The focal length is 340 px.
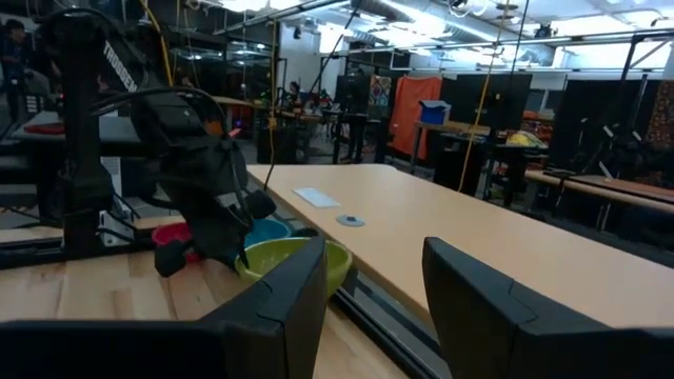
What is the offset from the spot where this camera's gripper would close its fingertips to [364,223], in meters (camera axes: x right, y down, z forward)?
(0.054, 0.065, 0.765)

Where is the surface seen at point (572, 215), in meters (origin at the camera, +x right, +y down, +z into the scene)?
(1.563, 0.163, 2.273)

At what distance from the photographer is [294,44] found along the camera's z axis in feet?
17.307

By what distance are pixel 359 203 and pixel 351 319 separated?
1.677ft

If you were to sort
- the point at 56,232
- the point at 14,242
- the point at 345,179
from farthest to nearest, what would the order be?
1. the point at 345,179
2. the point at 56,232
3. the point at 14,242

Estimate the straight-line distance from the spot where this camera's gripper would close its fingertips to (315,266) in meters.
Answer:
0.032

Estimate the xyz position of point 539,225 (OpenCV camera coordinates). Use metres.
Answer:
(0.612, 0.107, 1.037)

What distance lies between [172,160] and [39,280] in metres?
0.341

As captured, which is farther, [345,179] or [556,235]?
[345,179]

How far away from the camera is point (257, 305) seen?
0.063 metres

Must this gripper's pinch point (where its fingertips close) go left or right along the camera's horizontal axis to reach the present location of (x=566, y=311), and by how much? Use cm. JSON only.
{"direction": "right", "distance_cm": 3.0}

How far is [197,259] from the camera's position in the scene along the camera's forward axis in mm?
663

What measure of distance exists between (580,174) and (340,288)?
8.076ft

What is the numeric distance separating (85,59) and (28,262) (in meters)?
0.353

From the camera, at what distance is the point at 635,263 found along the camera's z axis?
2.728 ft

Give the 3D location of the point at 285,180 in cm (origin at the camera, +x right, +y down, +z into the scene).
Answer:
(-18.4, -3.6, 117.8)

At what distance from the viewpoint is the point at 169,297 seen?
0.541m

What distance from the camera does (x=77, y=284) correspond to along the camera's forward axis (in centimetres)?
54.0

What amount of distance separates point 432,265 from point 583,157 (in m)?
3.026

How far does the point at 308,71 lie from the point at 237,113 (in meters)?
1.282

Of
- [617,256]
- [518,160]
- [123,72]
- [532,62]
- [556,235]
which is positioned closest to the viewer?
[123,72]

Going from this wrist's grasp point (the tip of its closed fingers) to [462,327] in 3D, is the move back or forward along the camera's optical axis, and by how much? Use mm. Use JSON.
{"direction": "back", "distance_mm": 34}

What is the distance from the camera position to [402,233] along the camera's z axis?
2.765 ft

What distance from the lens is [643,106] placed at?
9.581 feet

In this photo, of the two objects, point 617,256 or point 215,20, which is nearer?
point 617,256

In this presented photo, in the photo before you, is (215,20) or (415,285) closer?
(415,285)

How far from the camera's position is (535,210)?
8.146ft
